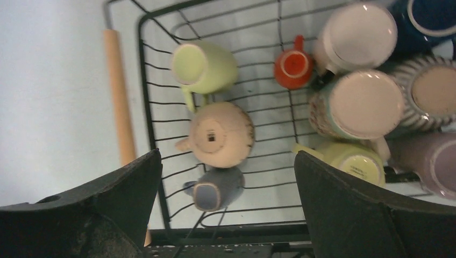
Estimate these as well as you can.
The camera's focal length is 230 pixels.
Query: After spinning the image a half circle, would the mauve cup located at (423, 153) lie left or right of centre?
Result: left
Query: Measuring horizontal pixel position from the image's left edge, is the mauve cup located at (423, 153) nearer to that edge than the yellow-green cup located at (203, 62)?
Result: no
Query: If your gaze crosses the photo side to side and lands on the dark blue cup located at (425, 17) later than the yellow-green cup located at (203, 62), which edge is it heading toward, right or left?
Result: right
Query: Turning the camera which way, left or right, would succeed in moving the dark blue cup located at (425, 17) toward the centre of the frame?
Result: right
